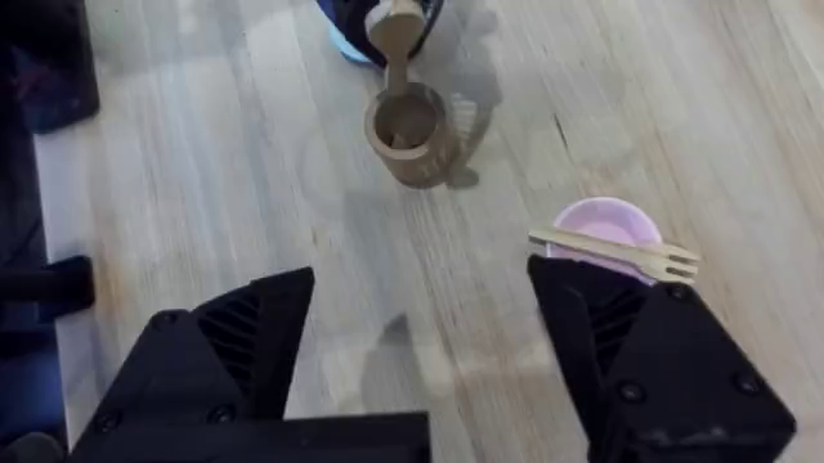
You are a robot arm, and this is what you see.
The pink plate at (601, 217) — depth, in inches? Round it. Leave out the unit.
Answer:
13
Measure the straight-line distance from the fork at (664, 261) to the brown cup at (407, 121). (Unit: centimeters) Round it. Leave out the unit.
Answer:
21
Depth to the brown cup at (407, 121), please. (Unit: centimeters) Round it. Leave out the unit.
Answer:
35
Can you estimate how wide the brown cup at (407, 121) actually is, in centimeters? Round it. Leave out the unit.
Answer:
5
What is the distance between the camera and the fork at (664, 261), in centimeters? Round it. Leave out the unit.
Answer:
32
